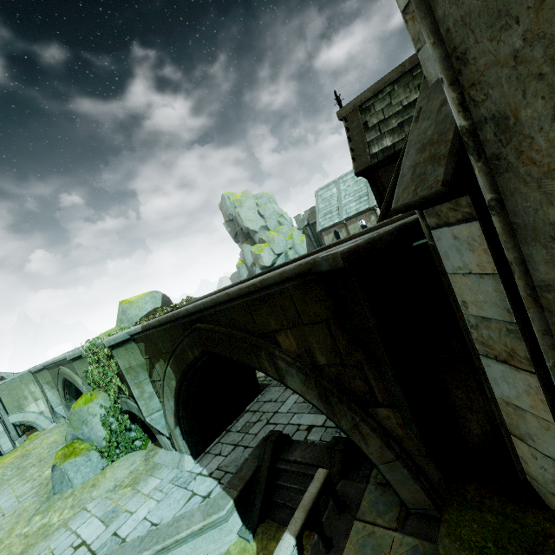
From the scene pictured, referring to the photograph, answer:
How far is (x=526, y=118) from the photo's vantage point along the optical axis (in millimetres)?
1083

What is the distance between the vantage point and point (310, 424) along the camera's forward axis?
8.82 metres

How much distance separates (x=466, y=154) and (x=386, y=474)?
525 centimetres

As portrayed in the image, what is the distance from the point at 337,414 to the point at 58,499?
40.0ft

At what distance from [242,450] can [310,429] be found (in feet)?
7.83

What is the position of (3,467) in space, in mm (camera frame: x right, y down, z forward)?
(-16412, 11382, 16594)

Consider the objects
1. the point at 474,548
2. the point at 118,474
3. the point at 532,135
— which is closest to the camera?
the point at 532,135

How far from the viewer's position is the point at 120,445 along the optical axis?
1159 centimetres

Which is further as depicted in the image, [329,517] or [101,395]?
[101,395]

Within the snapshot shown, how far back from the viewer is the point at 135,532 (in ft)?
24.6

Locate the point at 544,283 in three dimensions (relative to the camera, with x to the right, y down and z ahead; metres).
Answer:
(1.24, 0.03, 1.29)

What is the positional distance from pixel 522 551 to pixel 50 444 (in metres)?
24.5

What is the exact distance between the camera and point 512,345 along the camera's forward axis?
9.43ft

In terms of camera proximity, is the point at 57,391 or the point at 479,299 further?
the point at 57,391

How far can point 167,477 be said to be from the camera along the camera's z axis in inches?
366

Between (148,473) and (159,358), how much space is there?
469cm

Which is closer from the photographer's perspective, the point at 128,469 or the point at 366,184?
the point at 128,469

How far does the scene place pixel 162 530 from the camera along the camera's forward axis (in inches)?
281

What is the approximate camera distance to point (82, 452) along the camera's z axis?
11.1 meters

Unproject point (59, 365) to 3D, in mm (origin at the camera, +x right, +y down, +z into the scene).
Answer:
(-12931, 5219, 16453)

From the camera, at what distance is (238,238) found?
2208 inches

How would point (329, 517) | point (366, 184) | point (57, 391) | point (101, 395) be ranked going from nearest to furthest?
point (329, 517), point (101, 395), point (57, 391), point (366, 184)

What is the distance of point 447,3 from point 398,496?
6.57 meters
